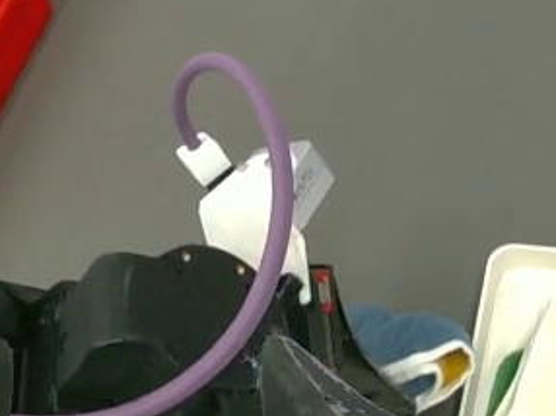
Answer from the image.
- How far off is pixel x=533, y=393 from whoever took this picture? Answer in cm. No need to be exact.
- 45 cm
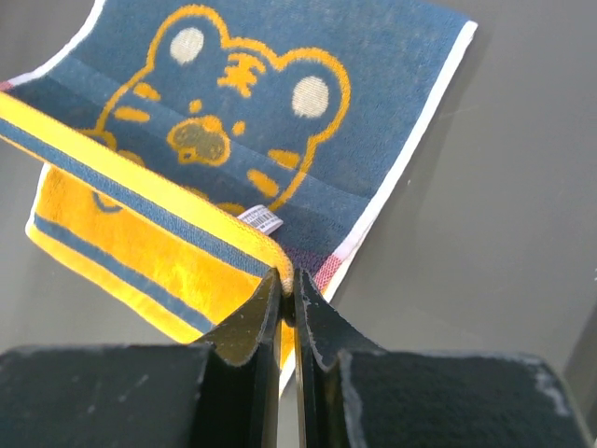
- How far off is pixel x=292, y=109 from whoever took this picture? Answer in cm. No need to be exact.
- 24 cm
